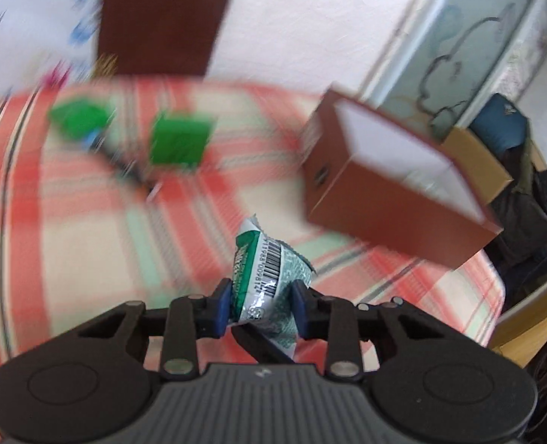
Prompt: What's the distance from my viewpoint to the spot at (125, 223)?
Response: roughly 215 mm

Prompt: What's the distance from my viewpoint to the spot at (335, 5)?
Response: roughly 444 mm

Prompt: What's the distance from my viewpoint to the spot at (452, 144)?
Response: roughly 1064 mm

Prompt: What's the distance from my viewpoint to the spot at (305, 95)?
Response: roughly 523 mm

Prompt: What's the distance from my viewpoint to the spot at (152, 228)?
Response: roughly 224 mm

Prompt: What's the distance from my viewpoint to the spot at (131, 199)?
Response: roughly 232 mm

